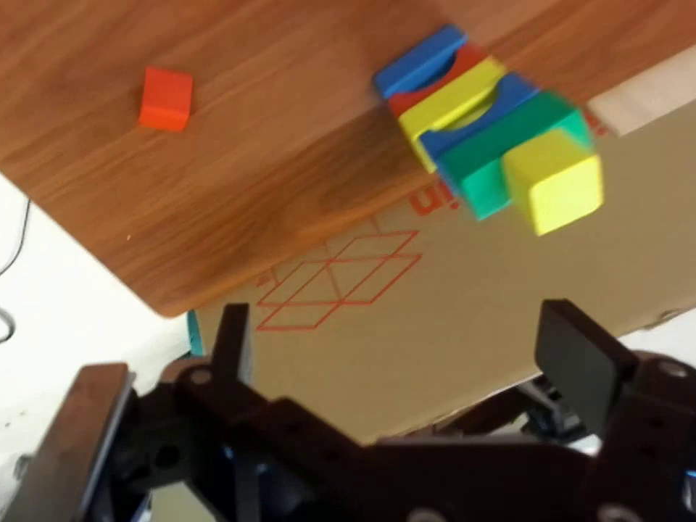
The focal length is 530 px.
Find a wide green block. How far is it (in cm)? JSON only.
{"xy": [469, 164], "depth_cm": 26.9}
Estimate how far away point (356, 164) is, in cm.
41.5
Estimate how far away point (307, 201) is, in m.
0.430
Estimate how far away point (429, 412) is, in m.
0.373
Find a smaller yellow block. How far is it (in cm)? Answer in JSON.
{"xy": [553, 175], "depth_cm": 23.1}
